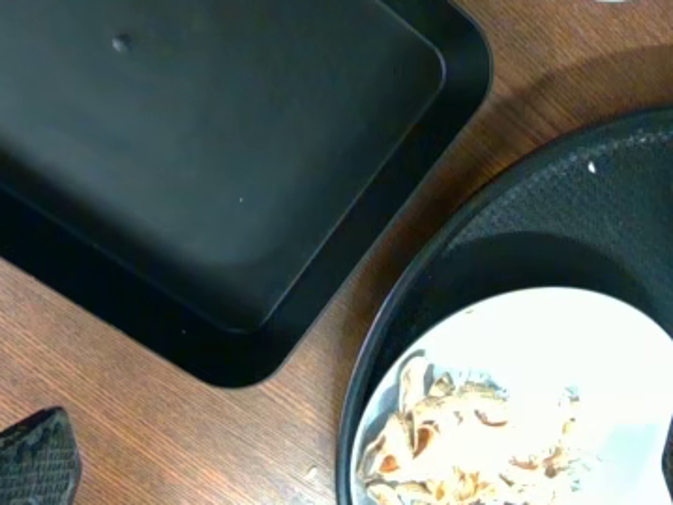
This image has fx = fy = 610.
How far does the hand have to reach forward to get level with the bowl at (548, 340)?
~184 mm
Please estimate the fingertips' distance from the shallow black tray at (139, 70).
~225 mm
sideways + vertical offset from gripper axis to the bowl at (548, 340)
right by 88 mm; down by 120 mm
